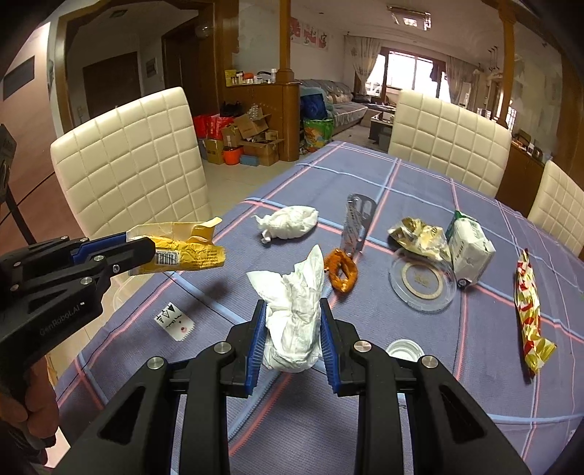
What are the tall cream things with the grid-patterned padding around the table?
They are the high backs of padded chairs.
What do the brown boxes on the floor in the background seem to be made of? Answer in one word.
Cardboard
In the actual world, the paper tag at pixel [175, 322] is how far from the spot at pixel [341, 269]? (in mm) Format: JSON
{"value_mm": 179}
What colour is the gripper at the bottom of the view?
Black
